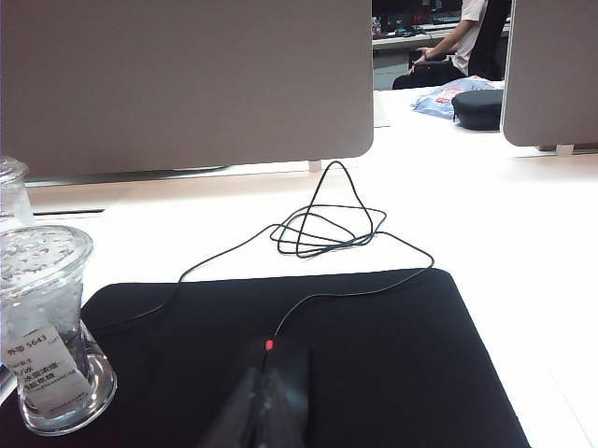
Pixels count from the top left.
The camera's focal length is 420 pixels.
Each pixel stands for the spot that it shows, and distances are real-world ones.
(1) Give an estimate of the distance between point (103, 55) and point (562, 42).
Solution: The distance is about 68.3 centimeters.
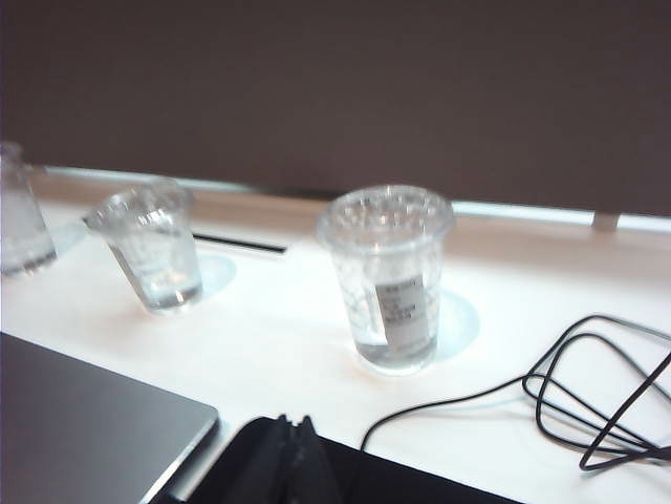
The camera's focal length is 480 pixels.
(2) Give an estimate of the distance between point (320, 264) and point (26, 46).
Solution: The distance is about 63.5 centimeters.
